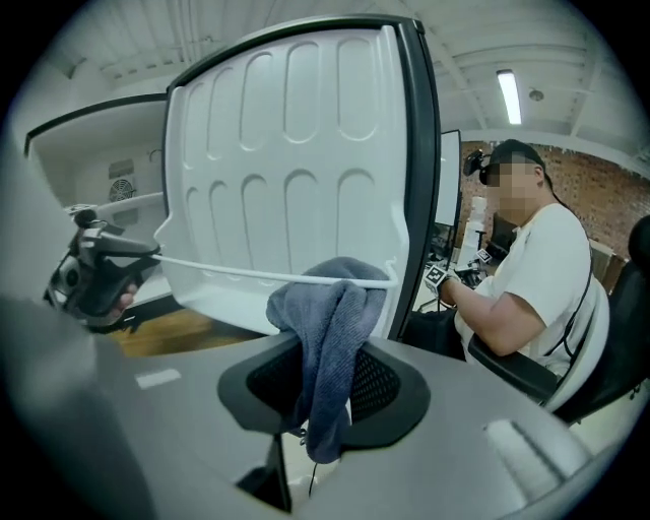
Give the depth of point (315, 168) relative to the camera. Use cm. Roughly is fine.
15cm.
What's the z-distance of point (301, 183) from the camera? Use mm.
155mm.
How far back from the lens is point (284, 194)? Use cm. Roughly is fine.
16cm.
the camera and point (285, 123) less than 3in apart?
Nope.
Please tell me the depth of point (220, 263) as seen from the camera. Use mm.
218mm.
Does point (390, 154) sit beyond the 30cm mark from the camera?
Nope.
